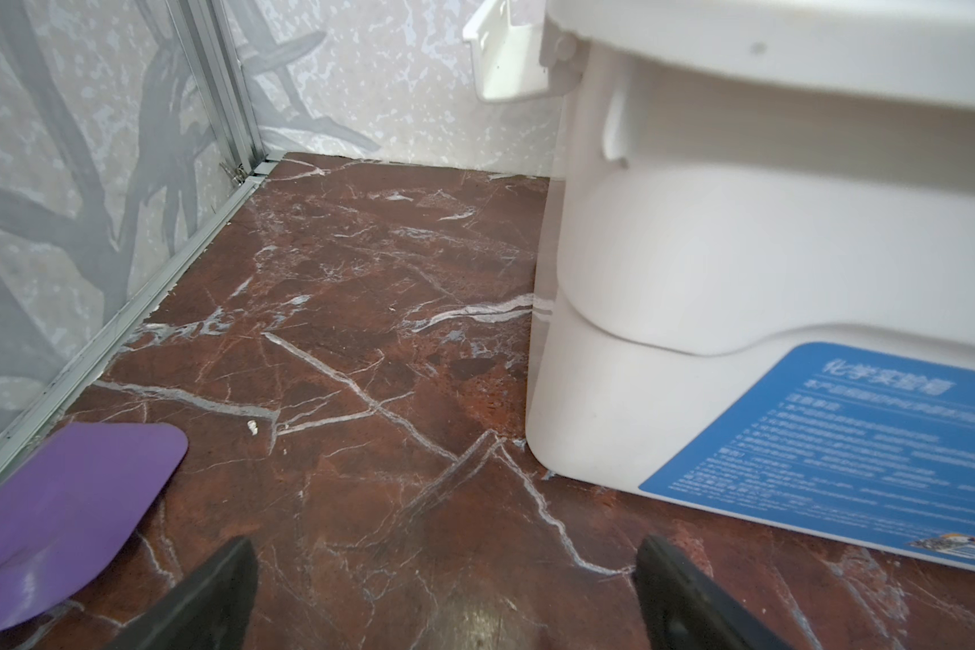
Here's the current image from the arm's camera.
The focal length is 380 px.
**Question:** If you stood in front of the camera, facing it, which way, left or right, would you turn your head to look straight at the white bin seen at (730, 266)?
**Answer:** left

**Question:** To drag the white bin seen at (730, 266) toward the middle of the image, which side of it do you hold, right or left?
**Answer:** left

